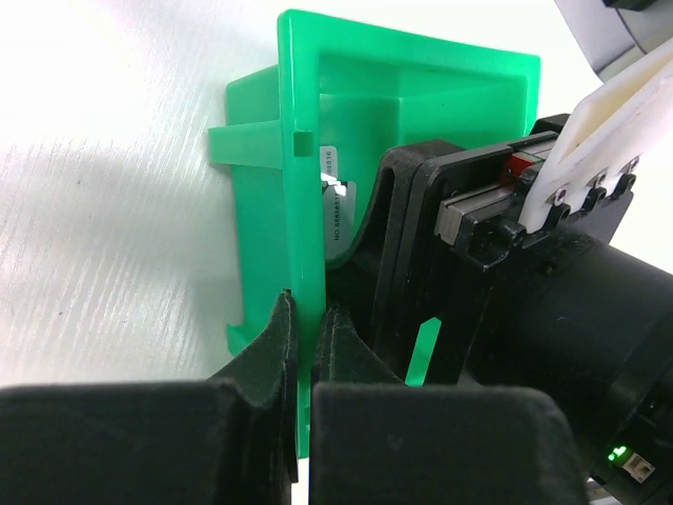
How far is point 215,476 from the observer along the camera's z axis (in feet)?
0.120

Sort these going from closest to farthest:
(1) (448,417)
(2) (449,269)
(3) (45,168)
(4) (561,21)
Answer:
(1) (448,417)
(2) (449,269)
(3) (45,168)
(4) (561,21)

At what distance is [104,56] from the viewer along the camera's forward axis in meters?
0.153

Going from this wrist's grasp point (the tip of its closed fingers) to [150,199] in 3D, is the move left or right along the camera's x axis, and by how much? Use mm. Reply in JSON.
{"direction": "left", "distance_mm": 73}

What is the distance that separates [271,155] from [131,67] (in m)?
0.076

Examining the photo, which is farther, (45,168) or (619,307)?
(45,168)

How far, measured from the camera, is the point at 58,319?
0.162m

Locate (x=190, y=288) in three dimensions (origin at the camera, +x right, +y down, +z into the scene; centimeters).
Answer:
(-6.8, 1.4, 18.9)

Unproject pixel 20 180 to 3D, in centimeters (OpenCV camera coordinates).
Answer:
(-11.5, -2.8, 14.7)

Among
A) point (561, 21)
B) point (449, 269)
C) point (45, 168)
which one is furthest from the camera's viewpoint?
point (561, 21)

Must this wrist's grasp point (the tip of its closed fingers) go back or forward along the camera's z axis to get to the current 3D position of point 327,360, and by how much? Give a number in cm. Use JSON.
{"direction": "back", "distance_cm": 5.9}

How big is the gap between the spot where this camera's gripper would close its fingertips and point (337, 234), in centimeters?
7.3

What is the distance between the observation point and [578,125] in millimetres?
97

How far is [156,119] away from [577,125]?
151 millimetres

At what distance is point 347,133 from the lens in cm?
21.3

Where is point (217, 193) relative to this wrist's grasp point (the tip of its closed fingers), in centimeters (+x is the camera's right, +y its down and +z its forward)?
(-4.9, -4.8, 3.7)

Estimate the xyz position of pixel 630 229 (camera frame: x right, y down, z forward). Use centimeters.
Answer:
(29.8, -2.8, 41.7)

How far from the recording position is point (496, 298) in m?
0.107

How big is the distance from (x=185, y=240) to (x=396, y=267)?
110mm

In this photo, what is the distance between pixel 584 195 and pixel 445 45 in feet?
0.223

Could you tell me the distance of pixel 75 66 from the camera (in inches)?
5.87

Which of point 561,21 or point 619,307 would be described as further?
point 561,21

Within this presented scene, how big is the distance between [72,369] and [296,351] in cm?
12.7

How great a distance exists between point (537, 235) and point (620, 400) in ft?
0.140

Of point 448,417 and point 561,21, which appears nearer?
point 448,417

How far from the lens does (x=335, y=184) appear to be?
8.33 inches

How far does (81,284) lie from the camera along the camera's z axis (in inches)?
6.47
